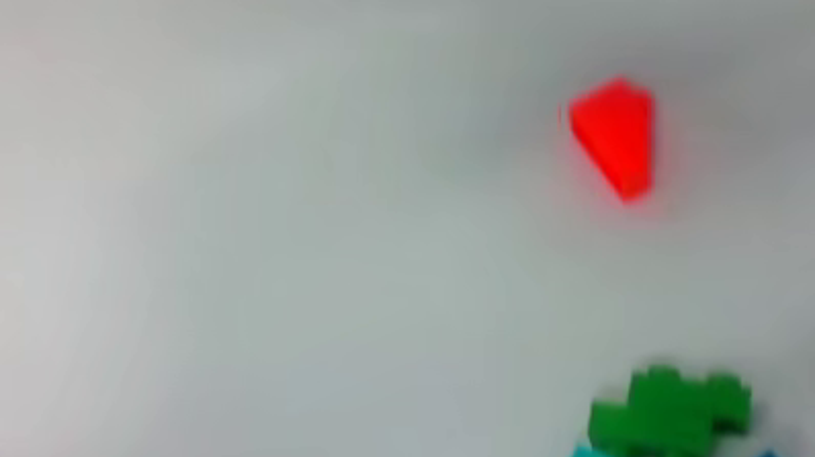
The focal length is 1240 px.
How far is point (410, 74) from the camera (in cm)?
41.1
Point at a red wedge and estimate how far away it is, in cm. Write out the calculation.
Location: (615, 136)
Edge pixels: (611, 80), (611, 189)
Size in the image = 189 - 80 = 109 px
Real size: about 3.2 cm
Distance = focal length * real size / size in the image = 1240 * 3.2 / 109 = 36.4 cm
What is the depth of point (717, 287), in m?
0.354
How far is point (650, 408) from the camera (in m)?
0.328
